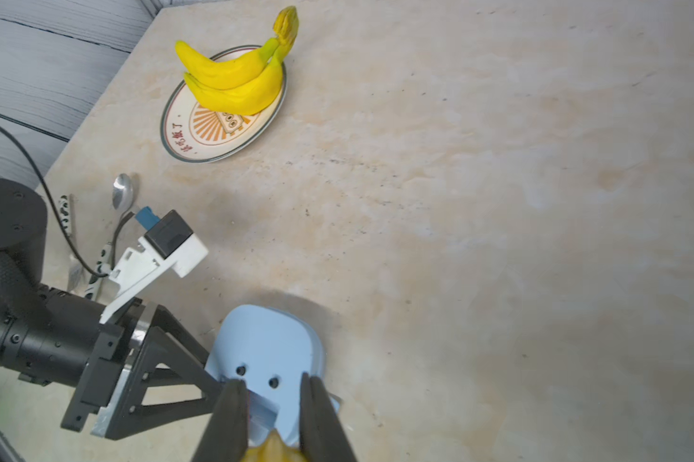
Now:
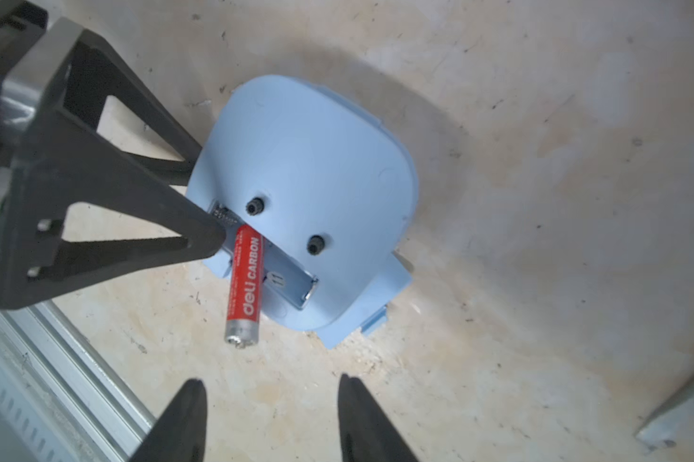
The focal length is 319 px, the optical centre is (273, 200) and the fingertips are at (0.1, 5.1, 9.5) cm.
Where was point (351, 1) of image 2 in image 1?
[277, 269]
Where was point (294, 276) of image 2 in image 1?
[267, 415]
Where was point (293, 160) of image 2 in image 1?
[256, 340]
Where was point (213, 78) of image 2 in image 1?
[214, 317]
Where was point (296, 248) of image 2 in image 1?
[264, 389]
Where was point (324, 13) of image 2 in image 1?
[266, 276]
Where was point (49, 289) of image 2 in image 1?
[135, 424]
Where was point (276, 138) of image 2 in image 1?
[247, 331]
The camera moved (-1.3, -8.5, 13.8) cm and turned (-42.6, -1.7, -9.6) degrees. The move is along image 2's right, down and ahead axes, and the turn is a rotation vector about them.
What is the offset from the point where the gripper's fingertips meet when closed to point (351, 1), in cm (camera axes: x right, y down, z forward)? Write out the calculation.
In image 1: (277, 269)
Lens distortion: small
Without the rotation = (277, 269) rotated by (42.6, 1.7, 9.6) degrees = (298, 15)
Disparity in x = 298 − 351 = -53 px
Pixels from centre = 298 − 273 = 25 px
Depth = (focal length × move right − pixels from centre × move ahead) / disparity = (319 × (-1.3) − 25 × 13.8) / (-53) = (-414.7 − 345) / (-53) = -759.7 / (-53) = 14.3 cm
Right of the camera ≈ 3.5 cm
Down from the camera ≈ -8.4 cm
Offset = (right, down, depth) − fingertips = (3.5, -8.4, 14.3) − (0.1, 5.1, 9.5) = (3.4, -13.5, 4.8) cm
If I closed now, would that point be between the fingertips? no
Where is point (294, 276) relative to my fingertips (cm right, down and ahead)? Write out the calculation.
In image 1: (267, 415)
Lens distortion: small, but non-square pixels can throw off triangulation
Depth by eye ≈ 13.9 cm
Right of the camera ≈ 0.9 cm
Down from the camera ≈ 3.1 cm
Offset = (right, down, depth) − fingertips = (0.9, 3.1, 13.9) − (0.1, 5.1, 9.5) = (0.8, -2.0, 4.4) cm
If I closed now, would that point be between the fingertips? no
